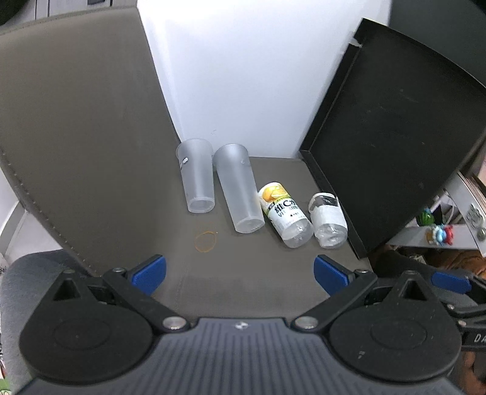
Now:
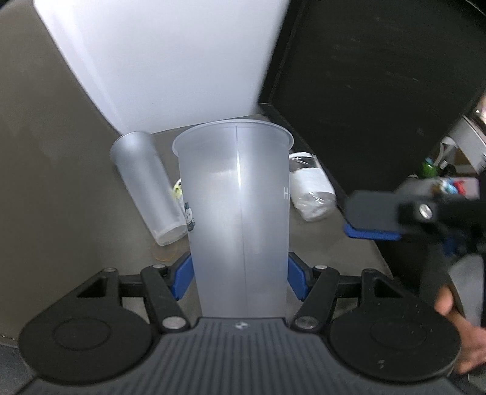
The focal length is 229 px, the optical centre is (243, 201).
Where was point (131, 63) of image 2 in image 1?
[205, 93]
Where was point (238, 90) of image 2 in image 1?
[286, 135]
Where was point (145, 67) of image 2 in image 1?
[216, 99]
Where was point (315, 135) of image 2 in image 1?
[341, 182]
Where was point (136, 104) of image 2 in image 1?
[201, 127]
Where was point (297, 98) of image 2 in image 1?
[332, 150]
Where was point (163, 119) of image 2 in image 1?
[219, 146]
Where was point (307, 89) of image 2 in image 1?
[341, 143]
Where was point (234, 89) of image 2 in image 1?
[283, 133]
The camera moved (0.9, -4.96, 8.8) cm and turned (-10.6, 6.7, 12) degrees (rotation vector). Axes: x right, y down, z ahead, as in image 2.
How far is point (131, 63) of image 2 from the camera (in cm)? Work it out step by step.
Match in image 1: (205, 93)
Lens distortion: too large to triangulate
Depth by eye ≈ 33.8 cm
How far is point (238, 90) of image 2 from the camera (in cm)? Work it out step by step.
Match in image 1: (286, 135)
Lens distortion: too large to triangulate
Depth by eye ≈ 48.0 cm
